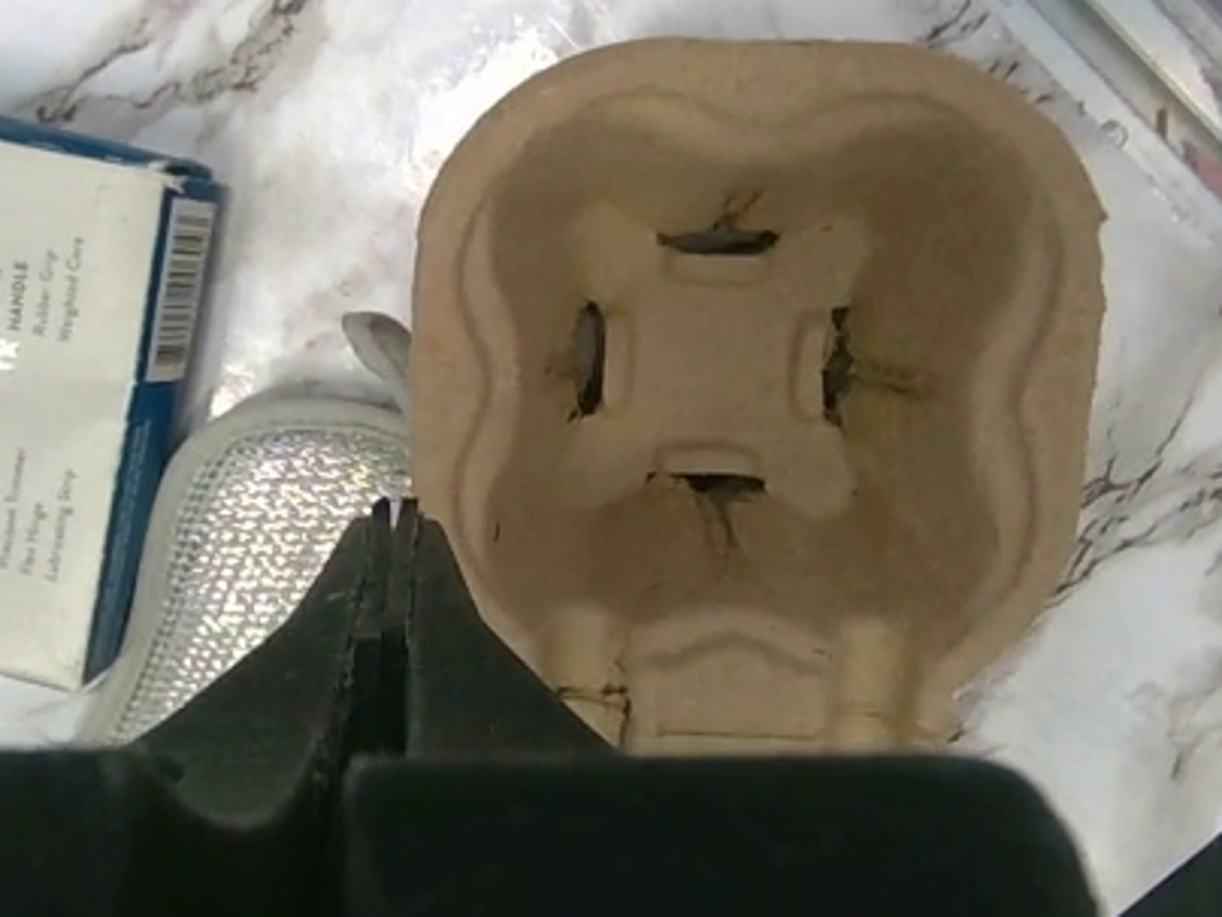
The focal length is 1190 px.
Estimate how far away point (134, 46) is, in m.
0.265
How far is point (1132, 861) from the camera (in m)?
0.274
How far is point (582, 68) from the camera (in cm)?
18.0
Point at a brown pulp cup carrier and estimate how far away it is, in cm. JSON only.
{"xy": [757, 313], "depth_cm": 22.2}
